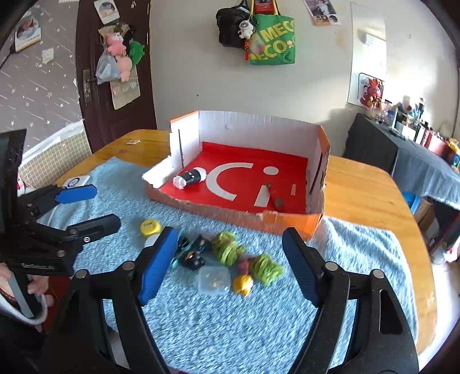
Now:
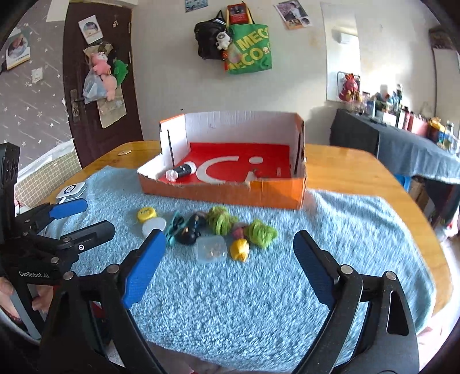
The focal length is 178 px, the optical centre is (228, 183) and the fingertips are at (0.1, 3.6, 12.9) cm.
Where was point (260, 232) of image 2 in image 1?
[266, 270]
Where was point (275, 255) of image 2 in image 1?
[277, 292]
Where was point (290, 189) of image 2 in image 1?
[304, 223]
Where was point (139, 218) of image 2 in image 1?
[141, 231]
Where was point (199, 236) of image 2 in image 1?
[203, 265]
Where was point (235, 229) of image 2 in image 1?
[241, 261]
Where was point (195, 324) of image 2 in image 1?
[192, 351]
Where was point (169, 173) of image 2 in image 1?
[177, 180]
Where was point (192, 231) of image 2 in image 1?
[196, 258]
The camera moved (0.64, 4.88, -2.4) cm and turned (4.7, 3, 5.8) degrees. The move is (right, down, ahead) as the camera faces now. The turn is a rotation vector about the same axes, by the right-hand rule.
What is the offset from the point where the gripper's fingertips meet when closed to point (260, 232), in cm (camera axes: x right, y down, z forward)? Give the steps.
In image 1: (266, 270)
Lens distortion: too large to triangulate
Depth ≈ 18.8 cm
Right of the camera = (x - centre x) · depth / focal length = (260 - 228) · 18.8 / 178 = 3.4 cm
Down from the camera = (y - centre y) · depth / focal length = (232 - 183) · 18.8 / 178 = 5.2 cm
Offset = (right, down, depth) - fingertips = (3.4, 5.2, 18.8) - (0.1, 3.6, 12.9) = (3.3, 1.6, 5.9) cm
Between the fingers? no
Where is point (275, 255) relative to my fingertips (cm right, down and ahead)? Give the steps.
In image 1: (277, 292)
Lens distortion: too large to triangulate
Depth ≈ 18.5 cm
Right of the camera ≈ 5.3 cm
Down from the camera ≈ 8.1 cm
Offset = (right, down, depth) - fingertips = (5.3, 8.1, 18.5) - (0.1, 3.6, 12.9) = (5.2, 4.5, 5.6) cm
Between the fingers? no
